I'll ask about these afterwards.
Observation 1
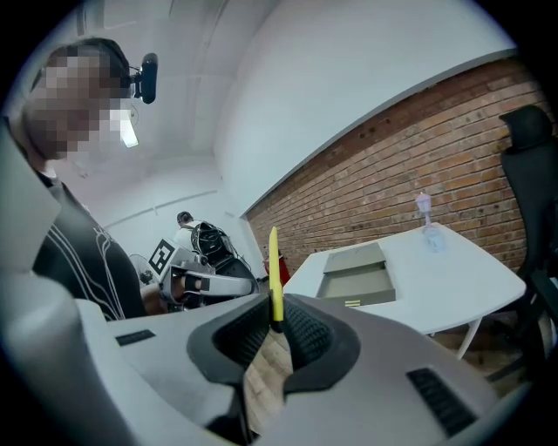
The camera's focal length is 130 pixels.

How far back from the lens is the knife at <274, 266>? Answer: 0.12 m
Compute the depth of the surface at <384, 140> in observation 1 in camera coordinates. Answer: 0.59 m
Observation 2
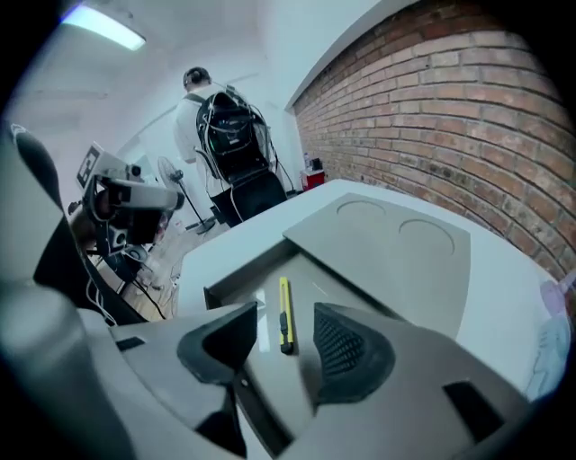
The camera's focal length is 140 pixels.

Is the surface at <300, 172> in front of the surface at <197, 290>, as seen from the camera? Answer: no
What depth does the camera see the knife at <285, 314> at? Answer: 0.14 m
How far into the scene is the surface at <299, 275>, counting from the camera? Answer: 0.19 m
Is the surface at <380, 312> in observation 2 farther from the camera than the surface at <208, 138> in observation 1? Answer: no
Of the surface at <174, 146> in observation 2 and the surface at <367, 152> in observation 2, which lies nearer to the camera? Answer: the surface at <367, 152> in observation 2
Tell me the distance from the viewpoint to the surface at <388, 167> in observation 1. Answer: 0.63 m
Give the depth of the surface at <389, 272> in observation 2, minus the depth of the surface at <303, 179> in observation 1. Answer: -1.08 m
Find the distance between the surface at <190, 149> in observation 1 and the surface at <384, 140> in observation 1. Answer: 3.05 m
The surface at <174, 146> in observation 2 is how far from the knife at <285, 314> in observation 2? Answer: 2.70 m
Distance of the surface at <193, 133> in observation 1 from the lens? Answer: 1.81 m
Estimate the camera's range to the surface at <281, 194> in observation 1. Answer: 1.52 m
